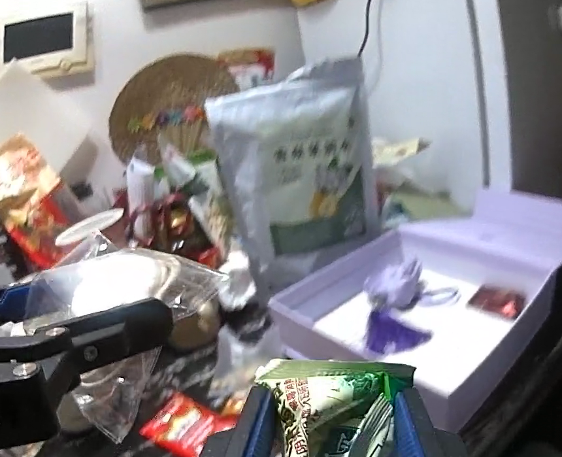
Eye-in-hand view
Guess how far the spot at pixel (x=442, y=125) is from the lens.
66.9 cm
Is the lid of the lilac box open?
Yes, it's open
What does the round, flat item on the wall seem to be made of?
Woven straw or bamboo
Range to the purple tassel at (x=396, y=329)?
40.0 cm
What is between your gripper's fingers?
A green snack packet
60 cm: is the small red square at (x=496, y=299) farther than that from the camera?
no
